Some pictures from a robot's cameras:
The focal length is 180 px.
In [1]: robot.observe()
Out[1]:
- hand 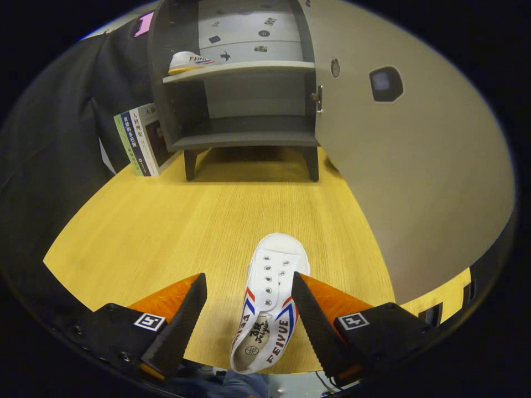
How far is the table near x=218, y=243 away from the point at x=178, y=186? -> Looks like 0.227 m.
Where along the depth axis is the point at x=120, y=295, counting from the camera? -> Somewhere near 0.189 m.
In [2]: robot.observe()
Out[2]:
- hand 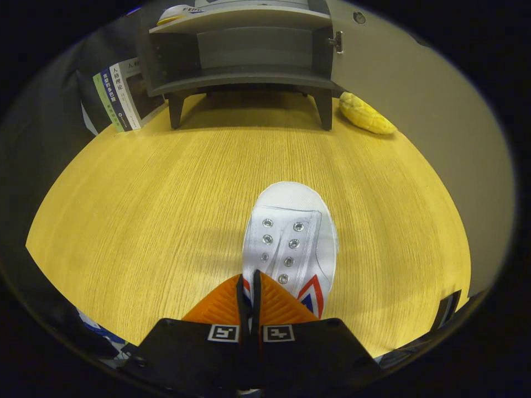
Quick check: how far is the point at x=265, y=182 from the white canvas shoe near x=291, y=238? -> Looks like 0.111 m.
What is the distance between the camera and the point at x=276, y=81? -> I'd say 0.232 m.
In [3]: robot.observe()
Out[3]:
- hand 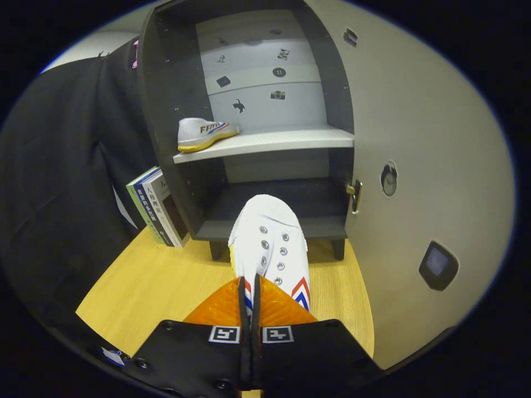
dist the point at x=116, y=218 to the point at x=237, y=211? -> The distance is about 0.729 m.
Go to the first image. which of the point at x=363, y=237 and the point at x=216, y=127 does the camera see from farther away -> The point at x=216, y=127, I'd say.
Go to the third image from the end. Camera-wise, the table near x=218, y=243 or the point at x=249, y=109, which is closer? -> The table near x=218, y=243 is closest.
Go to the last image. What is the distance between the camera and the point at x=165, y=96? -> 0.267 m.
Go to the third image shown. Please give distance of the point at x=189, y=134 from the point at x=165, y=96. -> About 0.128 m.
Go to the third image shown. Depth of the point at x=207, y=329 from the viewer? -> Approximately 0.058 m.
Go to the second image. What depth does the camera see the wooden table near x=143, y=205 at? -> I'd say 0.211 m.
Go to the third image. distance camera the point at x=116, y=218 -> Somewhere near 0.682 m.
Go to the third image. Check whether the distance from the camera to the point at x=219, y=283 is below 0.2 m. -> no
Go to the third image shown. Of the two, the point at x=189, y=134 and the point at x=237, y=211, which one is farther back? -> The farther one is the point at x=237, y=211.
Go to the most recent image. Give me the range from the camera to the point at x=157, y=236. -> The point at x=157, y=236 sits about 0.474 m away.
